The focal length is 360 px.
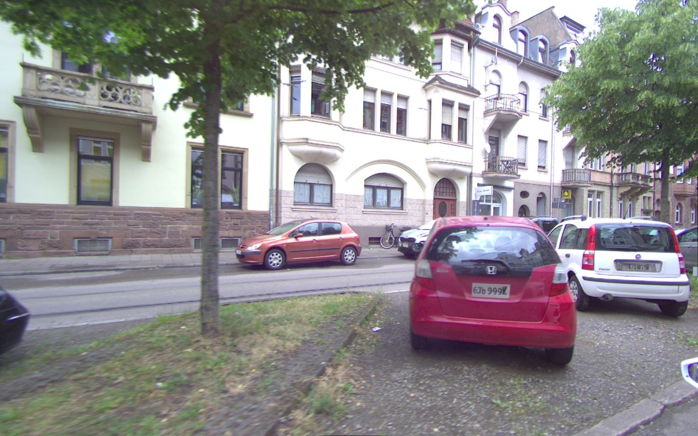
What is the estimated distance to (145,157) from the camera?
41.5 ft

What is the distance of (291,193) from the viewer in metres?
15.3

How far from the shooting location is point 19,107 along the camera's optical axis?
1012 cm

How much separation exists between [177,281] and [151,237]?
18.7 feet

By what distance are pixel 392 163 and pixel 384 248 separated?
14.5ft

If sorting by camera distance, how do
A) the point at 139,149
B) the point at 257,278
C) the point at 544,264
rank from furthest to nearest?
the point at 139,149 → the point at 257,278 → the point at 544,264

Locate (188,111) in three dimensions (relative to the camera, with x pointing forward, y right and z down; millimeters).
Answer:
(3826, -1744, -1119)

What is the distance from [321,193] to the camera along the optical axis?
16.5 meters

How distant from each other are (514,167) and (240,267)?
757 inches

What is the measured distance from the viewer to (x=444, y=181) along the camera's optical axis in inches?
793

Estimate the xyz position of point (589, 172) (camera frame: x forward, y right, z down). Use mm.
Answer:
(27716, 18440, -3592)

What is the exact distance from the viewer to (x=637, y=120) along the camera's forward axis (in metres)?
9.10

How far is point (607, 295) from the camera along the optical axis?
22.7 ft

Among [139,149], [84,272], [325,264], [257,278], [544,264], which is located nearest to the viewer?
[544,264]

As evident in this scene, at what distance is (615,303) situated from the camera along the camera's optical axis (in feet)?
20.1

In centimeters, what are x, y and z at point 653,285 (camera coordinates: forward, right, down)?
(545, 460, 94)

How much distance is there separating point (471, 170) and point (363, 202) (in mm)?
7310

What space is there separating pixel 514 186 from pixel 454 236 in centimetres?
2049

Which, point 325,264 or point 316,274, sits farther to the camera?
point 325,264

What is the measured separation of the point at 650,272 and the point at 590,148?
6.01 meters

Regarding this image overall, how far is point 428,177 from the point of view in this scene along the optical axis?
752 inches

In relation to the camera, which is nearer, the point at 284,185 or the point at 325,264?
the point at 325,264
